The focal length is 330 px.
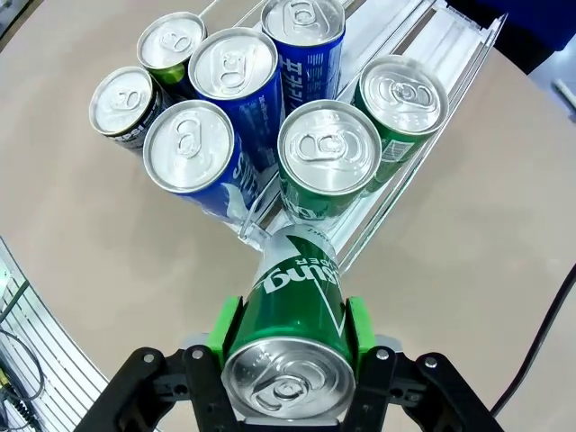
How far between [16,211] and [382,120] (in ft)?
1.45

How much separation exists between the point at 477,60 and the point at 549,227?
0.21m

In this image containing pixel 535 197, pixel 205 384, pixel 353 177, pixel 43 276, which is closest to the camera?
pixel 205 384

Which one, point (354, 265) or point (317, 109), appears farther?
point (354, 265)

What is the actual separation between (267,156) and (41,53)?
0.44 meters

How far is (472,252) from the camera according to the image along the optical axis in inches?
11.18

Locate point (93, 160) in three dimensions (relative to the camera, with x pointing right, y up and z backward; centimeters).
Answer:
(-22.2, 7.4, -32.1)

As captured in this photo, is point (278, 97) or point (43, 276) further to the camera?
point (43, 276)

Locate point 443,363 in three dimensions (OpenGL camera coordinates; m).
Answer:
(0.053, -0.047, -0.094)

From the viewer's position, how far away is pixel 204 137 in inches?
6.36

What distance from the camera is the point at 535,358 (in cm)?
26.5

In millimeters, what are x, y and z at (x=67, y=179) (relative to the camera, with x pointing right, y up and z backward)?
(-260, 54, -321)

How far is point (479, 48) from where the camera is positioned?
0.991ft

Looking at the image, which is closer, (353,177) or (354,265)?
(353,177)

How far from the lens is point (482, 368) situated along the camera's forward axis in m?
0.27

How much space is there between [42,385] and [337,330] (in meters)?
0.63

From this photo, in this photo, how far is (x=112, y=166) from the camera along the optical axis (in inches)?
12.52

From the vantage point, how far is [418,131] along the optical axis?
161mm

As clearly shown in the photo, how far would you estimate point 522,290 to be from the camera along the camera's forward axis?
10.84 inches

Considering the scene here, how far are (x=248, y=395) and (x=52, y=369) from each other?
56.2cm

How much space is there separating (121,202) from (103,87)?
0.491 feet

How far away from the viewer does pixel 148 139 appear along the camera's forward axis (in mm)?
162

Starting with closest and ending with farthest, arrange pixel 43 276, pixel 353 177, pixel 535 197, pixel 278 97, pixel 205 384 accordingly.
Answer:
pixel 205 384
pixel 353 177
pixel 278 97
pixel 535 197
pixel 43 276
